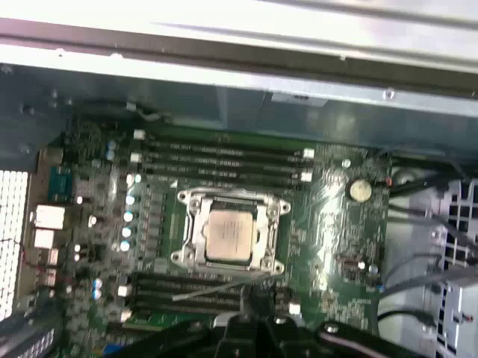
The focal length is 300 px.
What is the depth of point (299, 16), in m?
0.23
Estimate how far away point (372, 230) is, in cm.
27.6
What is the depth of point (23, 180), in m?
0.23
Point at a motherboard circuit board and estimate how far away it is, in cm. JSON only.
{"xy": [191, 210], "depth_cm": 26.7}
